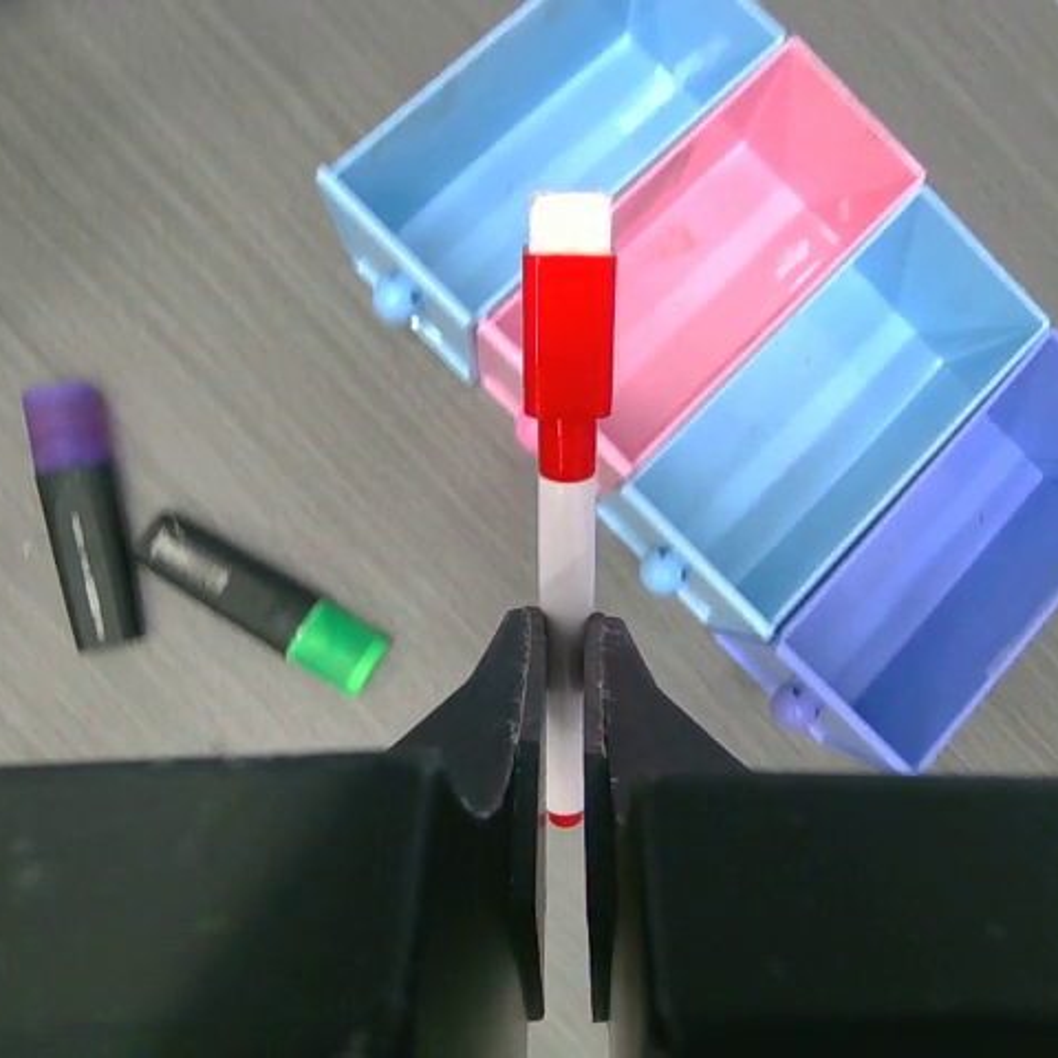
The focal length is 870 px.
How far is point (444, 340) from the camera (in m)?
0.35
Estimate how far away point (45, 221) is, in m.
0.35
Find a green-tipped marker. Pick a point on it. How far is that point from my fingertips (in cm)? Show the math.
Where the fingertips would meet: pixel (571, 632), depth ≈ 14.9 cm
Green-tipped marker: pixel (263, 600), depth ≈ 33.8 cm
Ahead = object depth - fingertip depth = 33.8 - 14.9 = 18.9 cm
Right of the fingertips ≈ -12.4 cm
Down from the fingertips ≈ 1.1 cm
Distance = √(ahead² + right² + down²) = √(18.9² + (-12.4)² + 1.1²) = 22.6 cm
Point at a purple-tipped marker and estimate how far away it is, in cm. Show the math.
Location: (67, 417)
Opposite edges: (60, 383), (106, 643)
Size in the image = √((106 - 60)² + (643 - 383)²) = 264 px
Actual size ≈ 10.4 cm
Distance = focal length × actual size / size in the image = 870 × 10.4 / 264 = 34.3 cm
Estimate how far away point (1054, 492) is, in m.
0.38
